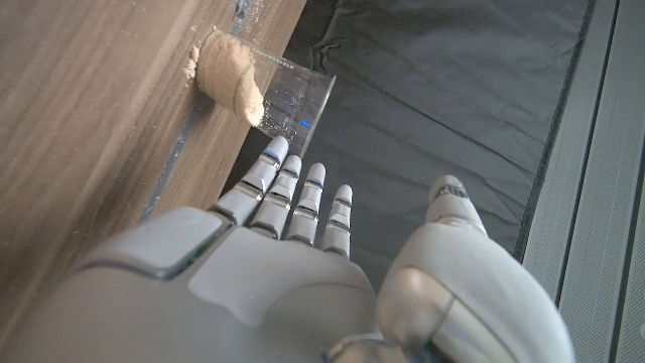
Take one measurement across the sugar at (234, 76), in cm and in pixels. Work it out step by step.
Actual span: about 5.8 cm
Opposite edges: (217, 102), (251, 52)
Span in pixels = sqrt((251 - 217)^2 + (102 - 52)^2) = 60 px
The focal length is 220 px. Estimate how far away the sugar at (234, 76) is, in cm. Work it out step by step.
Depth = focal length * actual span / span in pixels = 220 * 5.8 / 60 = 21.3 cm
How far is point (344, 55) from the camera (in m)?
0.586
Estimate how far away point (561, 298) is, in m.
1.051
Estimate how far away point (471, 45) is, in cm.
67.5
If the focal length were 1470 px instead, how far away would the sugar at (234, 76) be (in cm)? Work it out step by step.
Depth = focal length * actual span / span in pixels = 1470 * 5.8 / 60 = 142.1 cm
